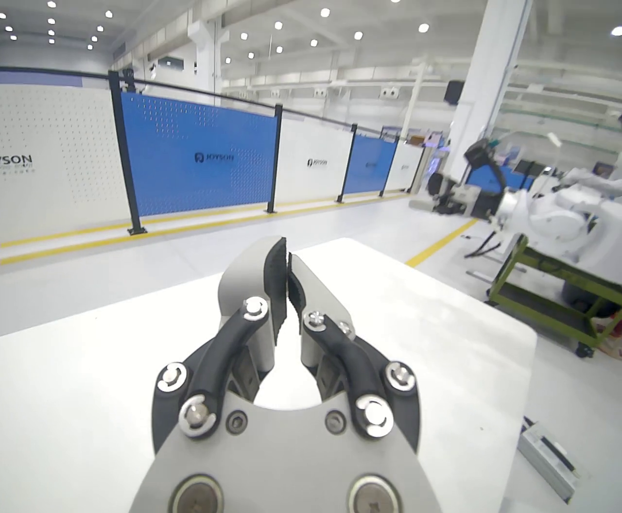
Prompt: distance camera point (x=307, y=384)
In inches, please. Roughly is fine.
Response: Estimated at 13 inches.

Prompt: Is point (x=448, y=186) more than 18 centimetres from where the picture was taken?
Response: Yes.

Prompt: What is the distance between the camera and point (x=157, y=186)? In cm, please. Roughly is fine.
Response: Point (x=157, y=186) sits about 192 centimetres away.

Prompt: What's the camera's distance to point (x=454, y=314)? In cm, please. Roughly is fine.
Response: It's 53 centimetres away.

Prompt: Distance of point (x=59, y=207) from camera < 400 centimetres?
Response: Yes.

